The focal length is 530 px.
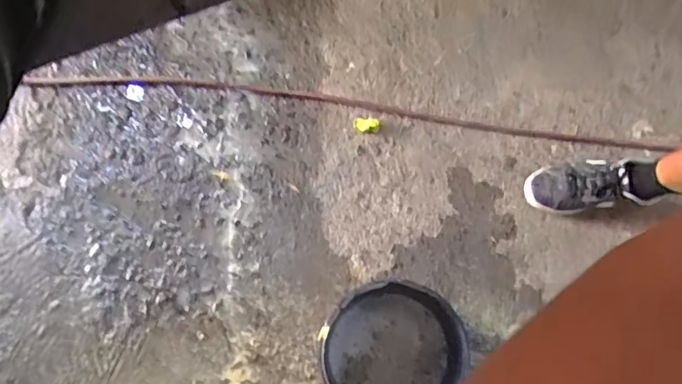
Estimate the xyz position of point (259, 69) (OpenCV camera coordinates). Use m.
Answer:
(-0.197, -0.294, 1.270)

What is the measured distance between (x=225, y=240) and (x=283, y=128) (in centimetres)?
29.4

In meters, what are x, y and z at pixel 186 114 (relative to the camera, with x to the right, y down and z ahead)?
(-0.350, -0.176, 1.194)

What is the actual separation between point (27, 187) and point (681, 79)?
1520mm

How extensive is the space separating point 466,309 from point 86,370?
765 mm

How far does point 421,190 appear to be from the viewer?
1159 mm

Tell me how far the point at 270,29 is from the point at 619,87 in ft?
2.816

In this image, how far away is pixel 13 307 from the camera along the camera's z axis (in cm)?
105.6

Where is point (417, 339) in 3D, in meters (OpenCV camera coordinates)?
(0.135, 0.259, 0.924)

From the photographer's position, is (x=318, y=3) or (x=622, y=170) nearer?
(x=622, y=170)

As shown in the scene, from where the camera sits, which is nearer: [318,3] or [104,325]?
[104,325]

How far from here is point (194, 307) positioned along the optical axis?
1077 millimetres

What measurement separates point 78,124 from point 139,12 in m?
0.616

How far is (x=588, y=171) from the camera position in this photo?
1106 mm

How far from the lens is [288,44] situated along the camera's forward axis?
1.284 meters

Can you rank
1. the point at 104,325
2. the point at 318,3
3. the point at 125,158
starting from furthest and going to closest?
the point at 318,3 > the point at 125,158 > the point at 104,325

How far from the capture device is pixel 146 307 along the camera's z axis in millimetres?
1062

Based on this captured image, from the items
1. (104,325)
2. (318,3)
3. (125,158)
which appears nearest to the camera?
(104,325)

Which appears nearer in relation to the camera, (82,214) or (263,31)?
(82,214)

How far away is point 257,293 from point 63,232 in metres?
0.432

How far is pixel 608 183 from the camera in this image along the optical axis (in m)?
1.082

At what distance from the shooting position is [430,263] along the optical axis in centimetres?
110.6

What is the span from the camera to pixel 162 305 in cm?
106.7
